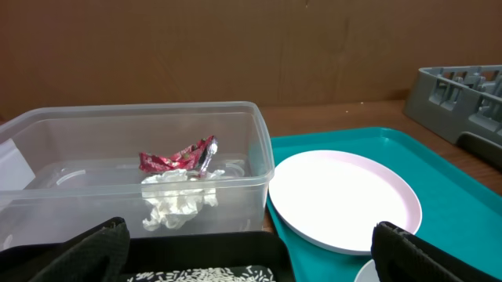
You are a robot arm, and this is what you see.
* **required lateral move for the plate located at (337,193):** right
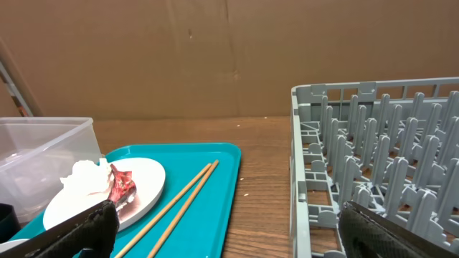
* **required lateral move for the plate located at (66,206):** left
